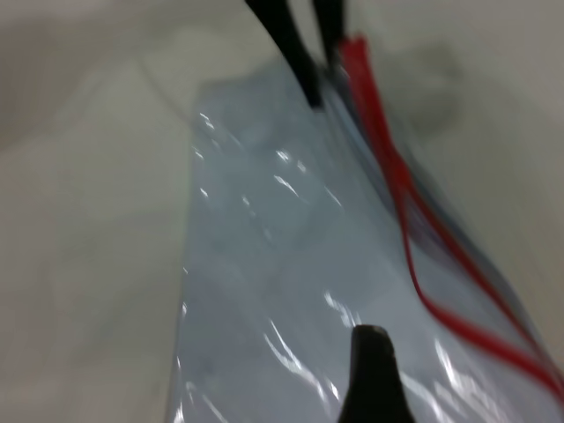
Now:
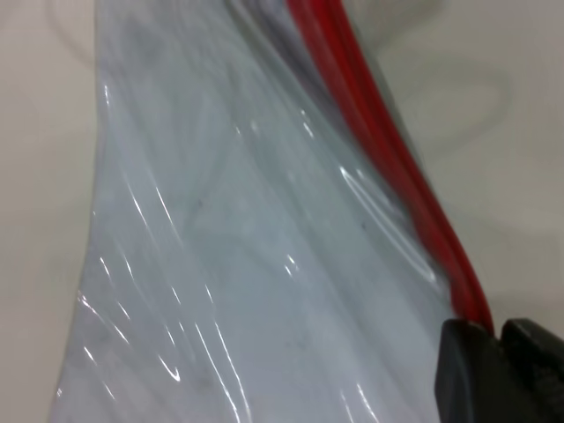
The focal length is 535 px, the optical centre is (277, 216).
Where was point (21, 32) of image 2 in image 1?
[147, 128]
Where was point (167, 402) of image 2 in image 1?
out of view
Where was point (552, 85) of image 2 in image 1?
out of view
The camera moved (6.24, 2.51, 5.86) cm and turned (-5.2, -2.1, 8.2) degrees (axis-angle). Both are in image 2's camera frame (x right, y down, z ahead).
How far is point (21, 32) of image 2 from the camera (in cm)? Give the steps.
In image 1: (147, 128)
Lens distortion: small
Without the rotation = (147, 128) rotated by (5.2, 2.1, -8.2) degrees = (151, 97)
Disparity in x = 151 - 21 = 130 px
Pixels from centre = 151 - 277 = -126 px
Depth = (focal length × move right - pixels from centre × move ahead) / disparity = (535 × 6.24 - (-126) × 5.86) / 130 = (3338.4 - (-738.36)) / 130 = 4076.76 / 130 = 31.4 cm
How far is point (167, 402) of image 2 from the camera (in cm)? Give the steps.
In image 1: out of view, so can't triangulate
Estimated depth ≈ 25.0 cm
